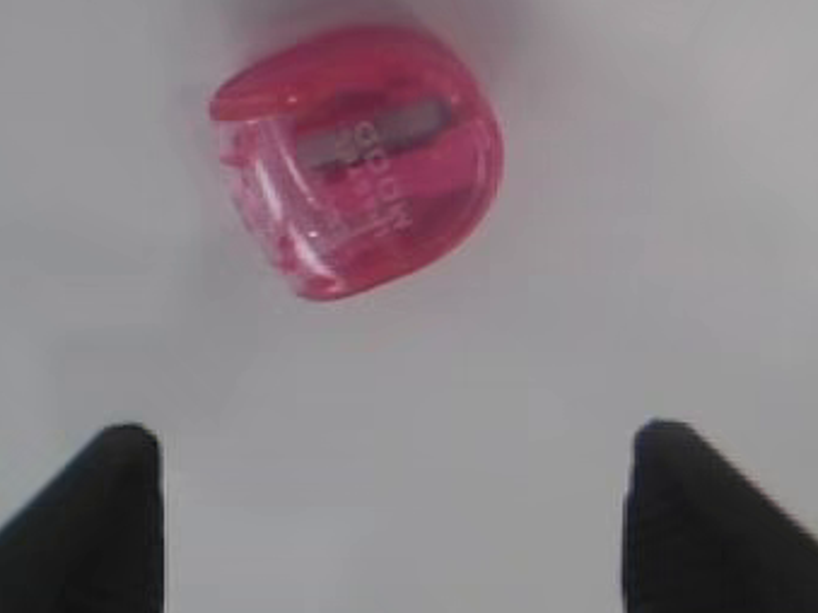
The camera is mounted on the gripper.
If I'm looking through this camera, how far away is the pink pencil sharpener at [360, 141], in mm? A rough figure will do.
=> about 169 millimeters
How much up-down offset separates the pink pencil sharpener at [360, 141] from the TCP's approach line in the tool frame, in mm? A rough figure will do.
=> up by 20 millimeters
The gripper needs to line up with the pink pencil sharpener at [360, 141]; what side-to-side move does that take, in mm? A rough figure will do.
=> left by 5 millimeters
